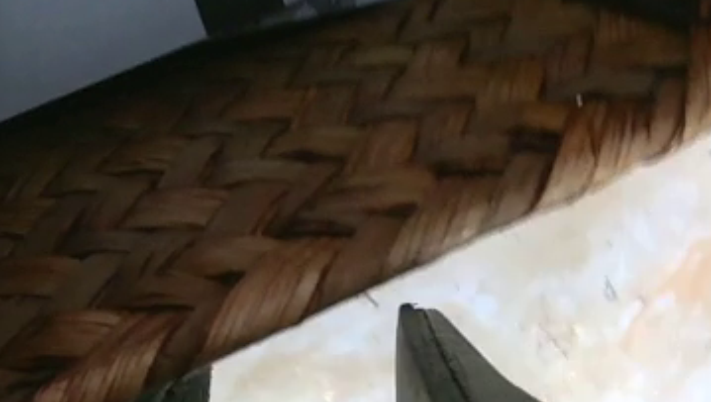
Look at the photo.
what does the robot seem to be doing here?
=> maybe reaching toward something woven
i need the depth for pixel 220,206
=> Depth: 10.3 centimeters.
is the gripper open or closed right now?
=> it looks open, with a gap between the two fingers.
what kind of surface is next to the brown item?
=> a pale, mottled surface is right next to it.
Which lies at the greater depth: the wicker basket seen at 292,181 or pixel 708,270?
=> pixel 708,270
